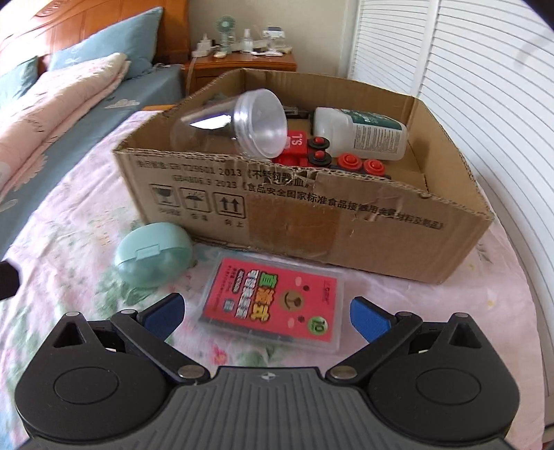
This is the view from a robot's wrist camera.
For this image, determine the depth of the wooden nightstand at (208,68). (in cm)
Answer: 86.8 cm.
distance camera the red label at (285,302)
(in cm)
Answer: 15.3 cm.
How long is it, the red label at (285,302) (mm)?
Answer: 78 mm.
